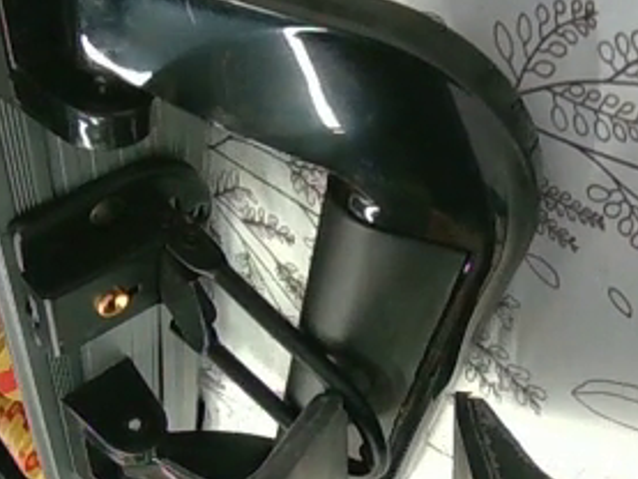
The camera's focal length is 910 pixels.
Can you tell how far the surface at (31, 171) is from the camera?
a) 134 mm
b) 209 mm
a
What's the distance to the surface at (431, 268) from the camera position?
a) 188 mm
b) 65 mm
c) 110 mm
c
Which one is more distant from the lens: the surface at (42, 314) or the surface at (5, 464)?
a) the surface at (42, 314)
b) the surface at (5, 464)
b
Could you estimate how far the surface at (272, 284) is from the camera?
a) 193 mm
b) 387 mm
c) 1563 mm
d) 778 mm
a
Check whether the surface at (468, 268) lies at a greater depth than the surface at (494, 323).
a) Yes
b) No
b
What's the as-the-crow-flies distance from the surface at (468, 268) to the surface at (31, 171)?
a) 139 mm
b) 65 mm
b
